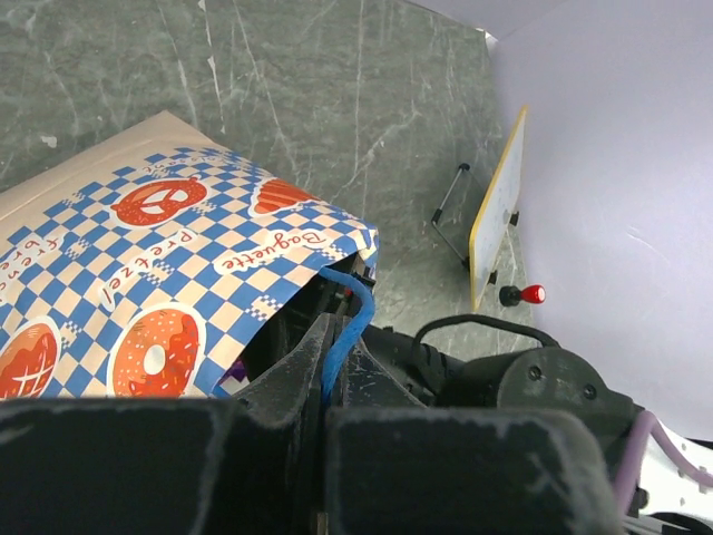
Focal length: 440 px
Which lies at the greater depth: the spot at x=644, y=479 or the spot at x=648, y=309? Format: JSON
Answer: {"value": "spot at x=648, y=309"}
Which lies at the greater depth: the spot at x=562, y=186 or the spot at x=98, y=293? Format: JSON
Answer: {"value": "spot at x=562, y=186"}
Which lies at the greater depth: the spot at x=632, y=253 or the spot at x=93, y=123? Format: JSON
Answer: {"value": "spot at x=632, y=253"}
